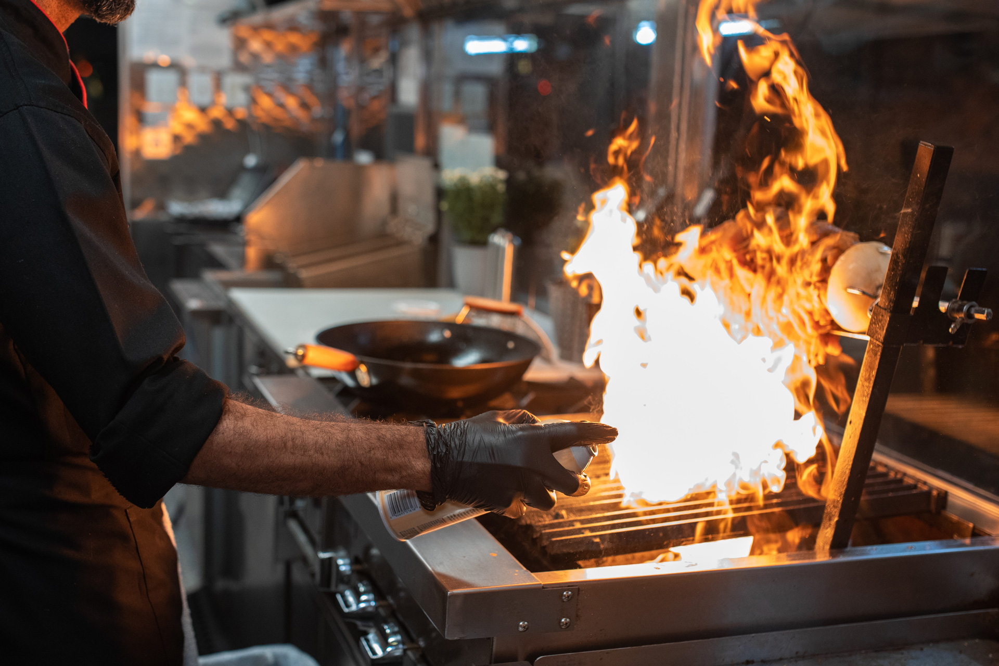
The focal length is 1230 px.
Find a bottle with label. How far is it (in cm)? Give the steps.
Position in the image: (453, 512)
Endpoints: (386, 522), (596, 456)
Span in the image = √((596 - 386)² + (522 - 456)²) = 220 px
Actual span ≈ 23.2 cm
Distance from the camera = focal length × actual span / span in the image = 1230 × 23.2 / 220 = 129.7 cm
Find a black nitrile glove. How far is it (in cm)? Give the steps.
Position in the image: (506, 461)
Endpoints: (432, 469), (613, 439)
Span in the image = √((613 - 432)² + (469 - 439)²) = 183 px
Actual span ≈ 18.5 cm
Distance from the camera = focal length × actual span / span in the image = 1230 × 18.5 / 183 = 124.3 cm
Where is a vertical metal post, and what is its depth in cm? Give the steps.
Position in the image: (884, 343)
Endpoints: (827, 549), (935, 148)
Span in the image = √((935 - 827)² + (549 - 148)²) = 415 px
Actual span ≈ 46.0 cm
Distance from the camera = focal length × actual span / span in the image = 1230 × 46.0 / 415 = 136.3 cm
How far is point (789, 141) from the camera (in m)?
1.694
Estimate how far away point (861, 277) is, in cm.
144.9
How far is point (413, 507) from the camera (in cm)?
129.0
